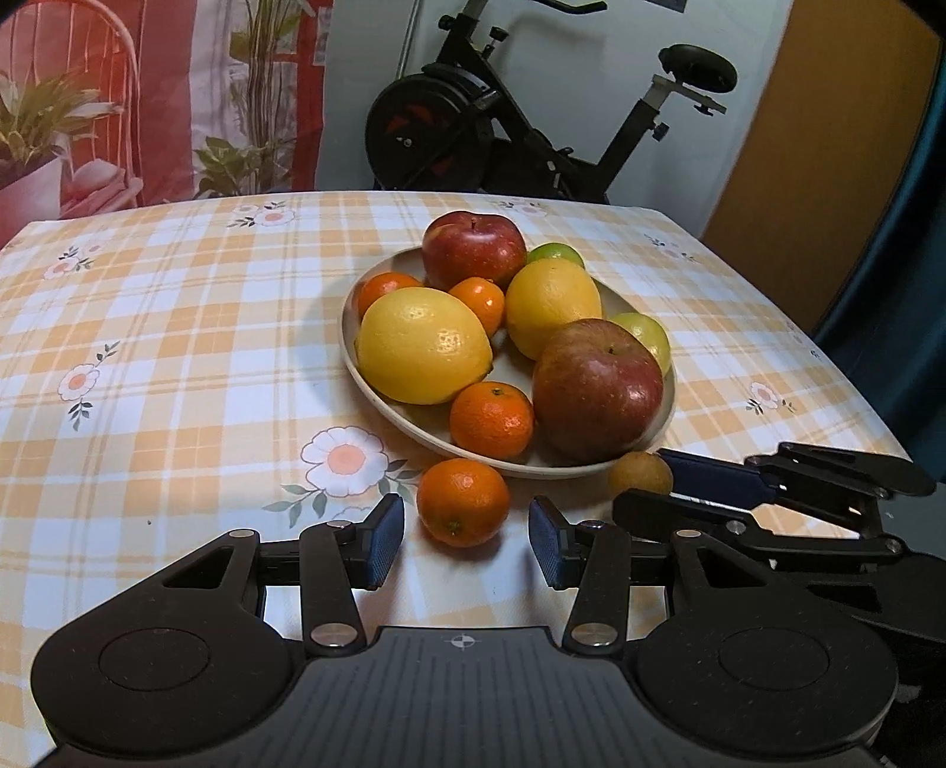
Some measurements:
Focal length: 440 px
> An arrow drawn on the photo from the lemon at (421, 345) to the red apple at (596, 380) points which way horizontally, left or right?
Right
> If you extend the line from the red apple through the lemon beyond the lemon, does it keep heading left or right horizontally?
Left
